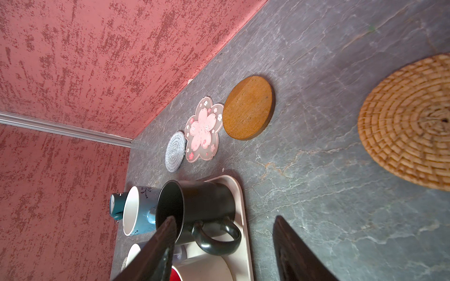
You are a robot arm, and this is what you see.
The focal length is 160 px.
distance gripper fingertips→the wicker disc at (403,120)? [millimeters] Approximately 184 millimeters.
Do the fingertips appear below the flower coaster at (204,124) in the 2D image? Yes.
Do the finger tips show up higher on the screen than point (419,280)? Yes.
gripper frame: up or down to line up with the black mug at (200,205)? Down.
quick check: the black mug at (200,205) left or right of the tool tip Left.
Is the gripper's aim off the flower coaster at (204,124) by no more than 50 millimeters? No.
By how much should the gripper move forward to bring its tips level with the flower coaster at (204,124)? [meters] Approximately 0.287 meters.
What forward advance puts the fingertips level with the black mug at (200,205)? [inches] Approximately 3.5 inches.
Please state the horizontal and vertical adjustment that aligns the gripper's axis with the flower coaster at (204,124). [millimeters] Left: 46 millimeters / down: 54 millimeters.
